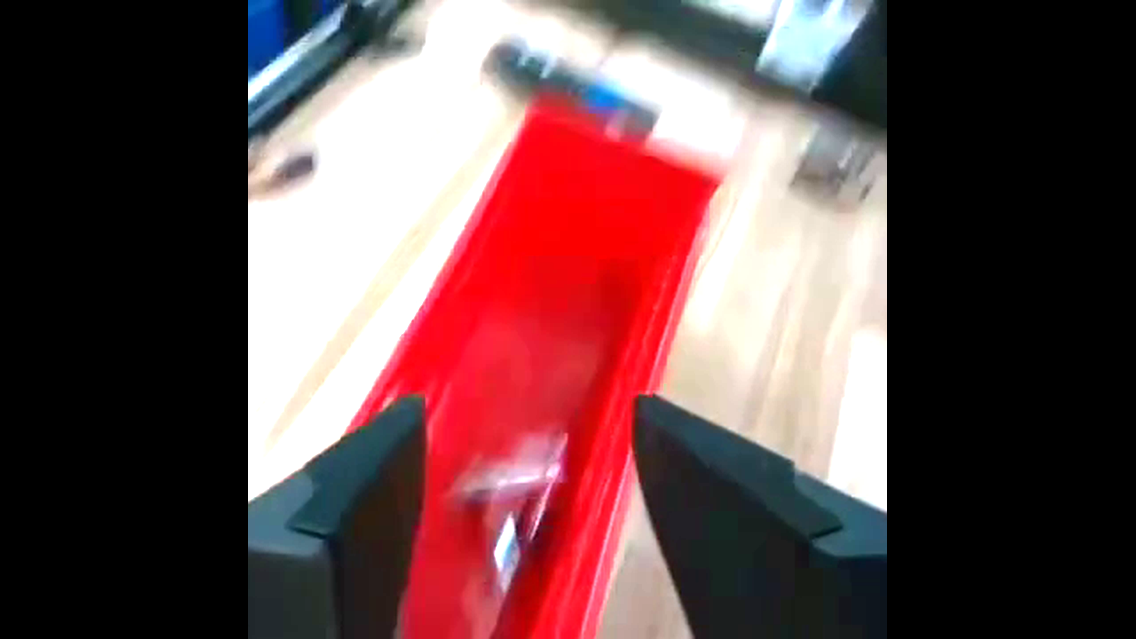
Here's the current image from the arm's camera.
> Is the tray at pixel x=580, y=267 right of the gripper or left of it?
Right, I think.
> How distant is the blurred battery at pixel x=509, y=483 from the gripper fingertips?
roughly 187 mm
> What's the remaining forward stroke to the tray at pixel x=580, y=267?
Estimated 250 mm.
